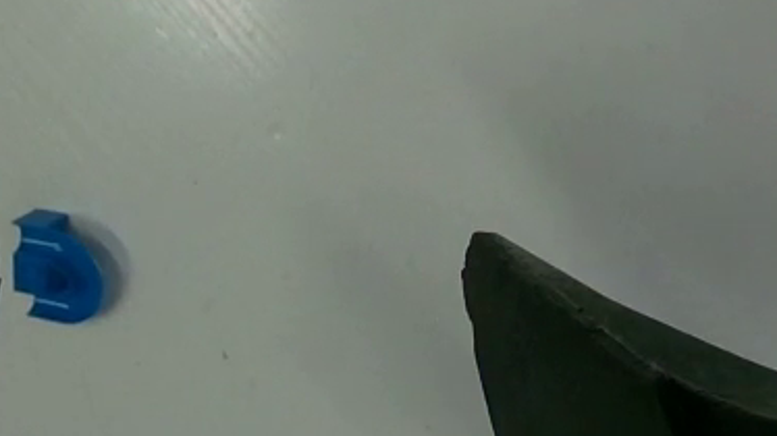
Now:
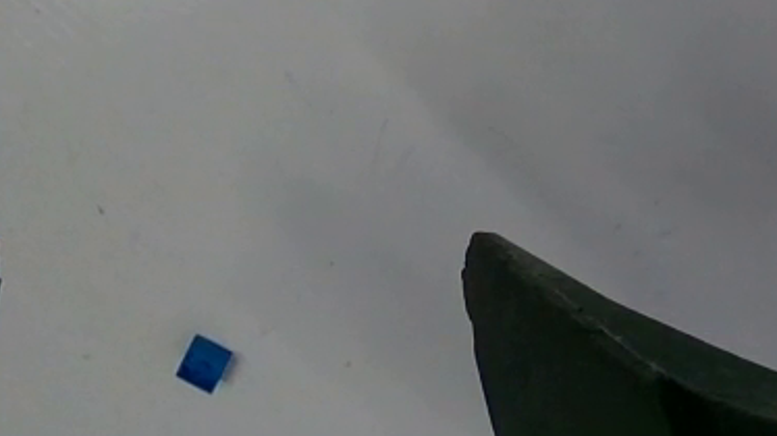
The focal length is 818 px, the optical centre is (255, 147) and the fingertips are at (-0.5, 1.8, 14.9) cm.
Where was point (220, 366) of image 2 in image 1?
out of view
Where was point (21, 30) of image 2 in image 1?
[178, 194]
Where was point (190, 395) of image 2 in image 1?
out of view
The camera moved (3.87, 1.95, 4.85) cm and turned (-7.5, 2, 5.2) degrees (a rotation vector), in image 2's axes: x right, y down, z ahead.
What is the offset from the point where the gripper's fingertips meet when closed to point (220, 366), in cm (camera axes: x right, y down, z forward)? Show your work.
In image 1: out of view, so can't triangulate
Depth by eye ~ 30.8 cm
Right of the camera = (x - centre x) * depth / focal length = (220 - 255) * 30.8 / 818 = -1.3 cm
Down from the camera = (y - centre y) * depth / focal length = (366 - 147) * 30.8 / 818 = 8.2 cm
From the fingertips = (right, down, depth) - fingertips = (-1.3, 8.2, 30.8) - (-0.5, 1.8, 14.9) = (-0.8, 6.4, 15.9) cm
Between the fingers? no
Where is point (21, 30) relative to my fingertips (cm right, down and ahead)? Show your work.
In image 1: (178, 194)
Lens distortion: small
Without the rotation = (178, 194) rotated by (7.5, -2, -5.2) degrees = (149, 95)
Shift in x = 149 - 21 = 128 px
Pixels from centre = 149 - 255 = -106 px
Depth = (focal length * move right - pixels from centre * move ahead) / shift = (818 * 3.87 - (-106) * 4.85) / 128 = (3165.66 - (-514.1)) / 128 = 3679.76 / 128 = 28.7 cm
Right of the camera = (x - centre x) * depth / focal length = (21 - 255) * 28.7 / 818 = -8.2 cm
Down from the camera = (y - centre y) * depth / focal length = (30 - 147) * 28.7 / 818 = -4.1 cm
From the fingertips = (right, down, depth) - fingertips = (-8.2, -4.1, 28.7) - (-0.5, 1.8, 14.9) = (-7.7, -5.9, 13.8) cm
Between the fingers? no
